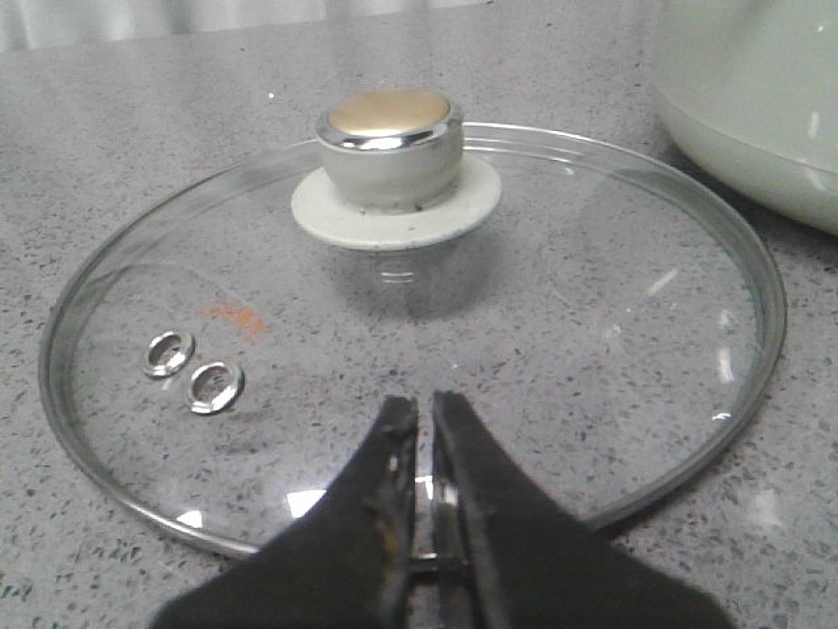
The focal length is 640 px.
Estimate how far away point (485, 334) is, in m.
0.208
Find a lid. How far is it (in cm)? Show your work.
Pixel: (606, 317)
Edge pixels: (42, 362), (784, 305)
Span in the image = √((784 - 42)² + (362 - 305)²) = 744 px
Physical span ≈ 23.8 cm
Depth = focal length · physical span / span in the image = 640 · 23.8 / 744 = 20.5 cm
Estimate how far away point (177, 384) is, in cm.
20.2
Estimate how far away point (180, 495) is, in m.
0.167
